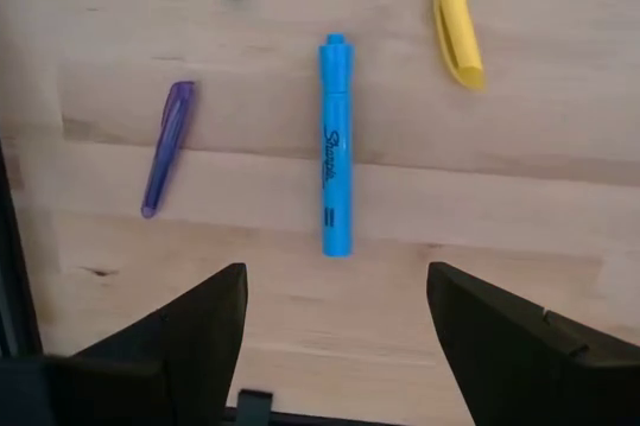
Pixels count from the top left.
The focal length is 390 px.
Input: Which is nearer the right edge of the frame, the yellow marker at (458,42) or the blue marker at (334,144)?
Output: the yellow marker
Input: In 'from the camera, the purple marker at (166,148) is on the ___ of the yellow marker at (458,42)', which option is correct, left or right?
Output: left
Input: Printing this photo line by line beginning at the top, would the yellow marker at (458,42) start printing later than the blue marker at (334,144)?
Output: no
